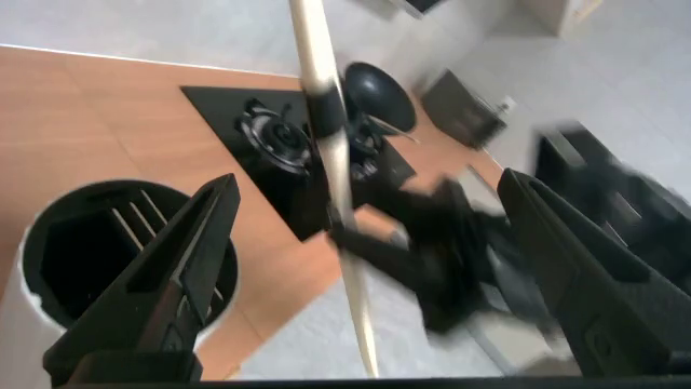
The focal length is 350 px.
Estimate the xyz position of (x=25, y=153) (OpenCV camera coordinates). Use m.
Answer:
(-0.368, -0.052, 0.400)

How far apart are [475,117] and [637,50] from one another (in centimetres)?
71.5

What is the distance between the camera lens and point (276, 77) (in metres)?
0.977

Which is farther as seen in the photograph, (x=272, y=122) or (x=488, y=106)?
(x=488, y=106)

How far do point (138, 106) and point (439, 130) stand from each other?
4.100 feet

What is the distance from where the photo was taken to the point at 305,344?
1428 millimetres

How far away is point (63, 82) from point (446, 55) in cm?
148.7

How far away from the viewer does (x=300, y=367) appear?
1.358m

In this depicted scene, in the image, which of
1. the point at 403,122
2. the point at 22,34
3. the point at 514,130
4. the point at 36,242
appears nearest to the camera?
the point at 36,242

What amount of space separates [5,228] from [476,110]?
1524 millimetres

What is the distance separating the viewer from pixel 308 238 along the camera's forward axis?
0.648 m

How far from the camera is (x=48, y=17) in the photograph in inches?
20.15

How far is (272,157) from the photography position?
0.722 meters

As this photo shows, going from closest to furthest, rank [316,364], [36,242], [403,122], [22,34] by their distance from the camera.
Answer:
[36,242] < [22,34] < [403,122] < [316,364]

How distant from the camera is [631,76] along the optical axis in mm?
1472

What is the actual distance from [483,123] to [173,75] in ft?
4.167

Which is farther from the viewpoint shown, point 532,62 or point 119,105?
point 532,62

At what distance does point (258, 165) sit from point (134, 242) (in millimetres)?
460

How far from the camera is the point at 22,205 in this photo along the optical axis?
0.363 metres

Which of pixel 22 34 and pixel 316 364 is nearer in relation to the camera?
pixel 22 34

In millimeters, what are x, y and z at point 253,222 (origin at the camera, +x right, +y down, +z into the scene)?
(-148, 37, 576)

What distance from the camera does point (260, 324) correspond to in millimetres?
466

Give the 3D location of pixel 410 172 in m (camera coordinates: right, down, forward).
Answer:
(0.204, -0.082, 1.069)
